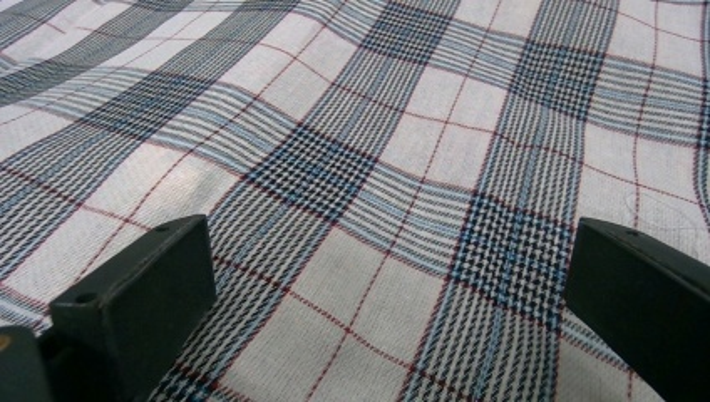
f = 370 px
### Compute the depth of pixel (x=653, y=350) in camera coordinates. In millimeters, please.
66 millimeters

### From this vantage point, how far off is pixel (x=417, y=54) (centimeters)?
18.4 centimeters

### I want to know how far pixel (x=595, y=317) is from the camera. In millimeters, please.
79 millimeters

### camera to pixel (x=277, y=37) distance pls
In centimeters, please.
17.3 centimeters

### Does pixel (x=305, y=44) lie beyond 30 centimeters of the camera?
No

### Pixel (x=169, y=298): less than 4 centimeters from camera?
No

